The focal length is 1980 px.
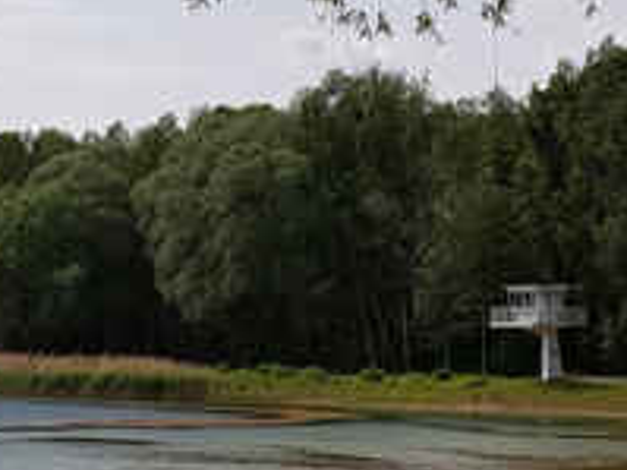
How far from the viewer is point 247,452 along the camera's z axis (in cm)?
4854

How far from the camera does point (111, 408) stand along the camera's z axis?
78378 millimetres

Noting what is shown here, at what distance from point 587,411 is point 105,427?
18220 millimetres

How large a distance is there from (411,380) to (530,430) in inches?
781

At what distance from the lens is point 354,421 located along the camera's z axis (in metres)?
66.8

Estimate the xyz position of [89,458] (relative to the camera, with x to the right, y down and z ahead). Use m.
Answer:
(-5.20, 5.23, 46.15)

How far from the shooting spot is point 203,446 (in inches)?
2010

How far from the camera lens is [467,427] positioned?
6274 centimetres

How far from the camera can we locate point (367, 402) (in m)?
78.0

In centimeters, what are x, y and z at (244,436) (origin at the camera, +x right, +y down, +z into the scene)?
(-196, 564, 5587)

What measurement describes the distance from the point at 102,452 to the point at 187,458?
359 centimetres

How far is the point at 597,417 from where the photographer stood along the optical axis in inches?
2714

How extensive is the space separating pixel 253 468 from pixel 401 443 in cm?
1106

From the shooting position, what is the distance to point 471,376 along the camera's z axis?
81205 millimetres

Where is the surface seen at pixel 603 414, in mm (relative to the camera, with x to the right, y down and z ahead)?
(9696, 6154, 70398)

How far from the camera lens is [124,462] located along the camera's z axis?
147 ft
